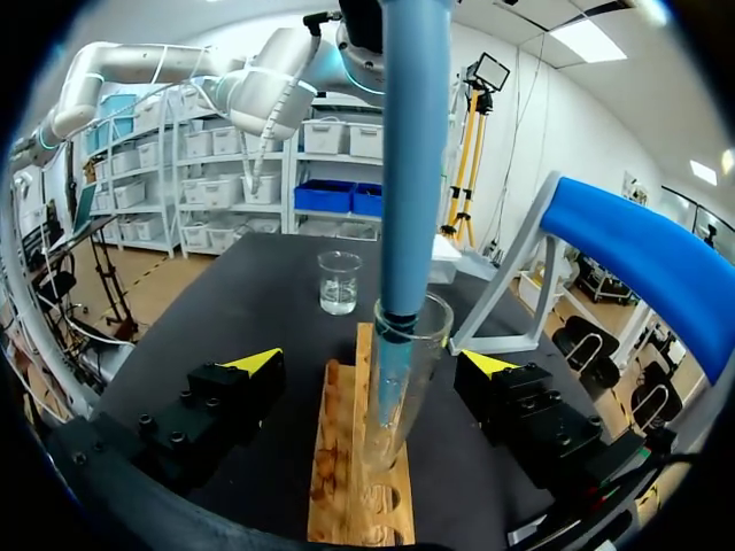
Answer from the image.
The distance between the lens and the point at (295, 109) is 24 cm.
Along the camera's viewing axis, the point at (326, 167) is 208 cm out.
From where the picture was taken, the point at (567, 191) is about 19 cm away.
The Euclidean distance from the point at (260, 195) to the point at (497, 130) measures 228 cm.
